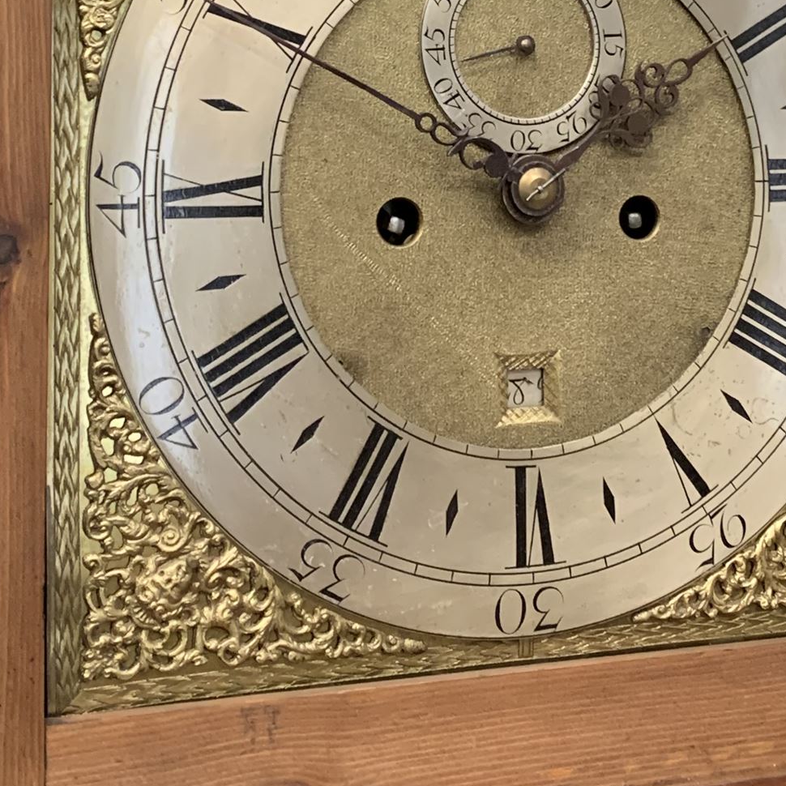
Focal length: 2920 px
From where the picture was taken, the ornate pierced hand @ (x=355, y=80) is about 96.9 cm away.
Seen from the camera, the hour hand @ (x=647, y=96) lies at a depth of 99.9 cm.
The depth at the brass clock dial @ (x=493, y=215) is 98.5 cm.
As the crow flies, the brass clock dial @ (x=493, y=215) to the hour hand @ (x=647, y=96) is 6.8 cm.
Seen from the camera, the surface at (x=395, y=258) lies at a depth of 97.1 cm.
The surface at (x=516, y=608) appears at a camera distance of 97.1 cm.
